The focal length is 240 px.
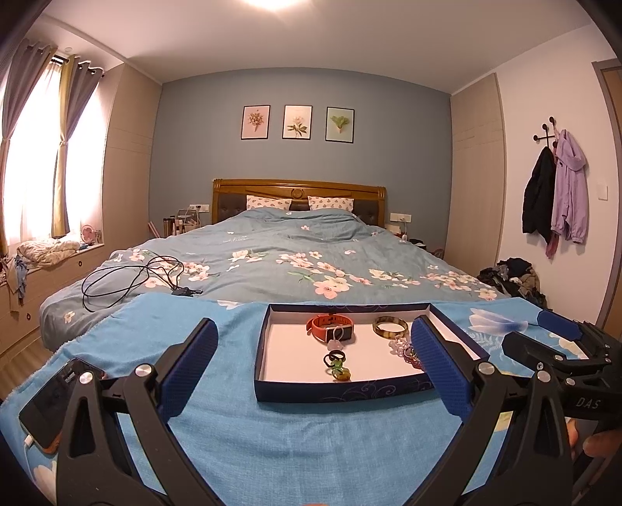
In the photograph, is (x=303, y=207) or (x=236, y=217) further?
(x=303, y=207)

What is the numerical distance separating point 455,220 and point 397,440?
2.744 meters

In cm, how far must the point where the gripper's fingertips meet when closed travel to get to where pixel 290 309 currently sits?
26.8

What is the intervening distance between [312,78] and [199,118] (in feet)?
4.387

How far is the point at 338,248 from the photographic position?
1382 mm

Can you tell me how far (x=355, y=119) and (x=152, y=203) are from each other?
254.2 centimetres

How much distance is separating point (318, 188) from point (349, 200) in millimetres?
333

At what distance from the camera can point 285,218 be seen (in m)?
2.060

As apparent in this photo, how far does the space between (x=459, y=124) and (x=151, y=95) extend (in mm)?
3635

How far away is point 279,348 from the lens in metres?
0.311

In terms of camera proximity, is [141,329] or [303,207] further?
[303,207]

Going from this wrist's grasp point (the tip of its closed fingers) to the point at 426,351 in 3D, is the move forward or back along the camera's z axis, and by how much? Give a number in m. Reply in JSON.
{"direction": "back", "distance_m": 0.039}

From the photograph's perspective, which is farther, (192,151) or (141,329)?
(192,151)

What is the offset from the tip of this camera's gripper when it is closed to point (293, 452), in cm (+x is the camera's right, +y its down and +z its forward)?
(-1.7, 13.8, 2.1)

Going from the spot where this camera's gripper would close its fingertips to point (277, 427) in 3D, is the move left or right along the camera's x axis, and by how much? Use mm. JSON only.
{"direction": "left", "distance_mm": 34}

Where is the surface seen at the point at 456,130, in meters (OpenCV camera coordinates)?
(1.672, -1.405, 2.185)

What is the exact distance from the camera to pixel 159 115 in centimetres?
214.2

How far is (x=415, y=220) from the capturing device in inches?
99.13

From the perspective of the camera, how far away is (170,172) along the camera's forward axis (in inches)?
91.25

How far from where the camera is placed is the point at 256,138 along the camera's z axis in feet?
7.493

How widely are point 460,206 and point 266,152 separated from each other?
2181 millimetres

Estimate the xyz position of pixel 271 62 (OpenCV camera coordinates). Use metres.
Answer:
(-0.459, -2.058, 1.998)

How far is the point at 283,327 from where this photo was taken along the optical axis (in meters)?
0.370

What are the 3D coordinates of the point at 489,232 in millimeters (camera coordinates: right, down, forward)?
(1642, -173, 1796)

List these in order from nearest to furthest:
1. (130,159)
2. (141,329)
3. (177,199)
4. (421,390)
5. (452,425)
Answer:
(452,425)
(421,390)
(141,329)
(130,159)
(177,199)

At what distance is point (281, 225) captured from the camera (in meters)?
1.768

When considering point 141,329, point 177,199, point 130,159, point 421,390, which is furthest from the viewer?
point 177,199
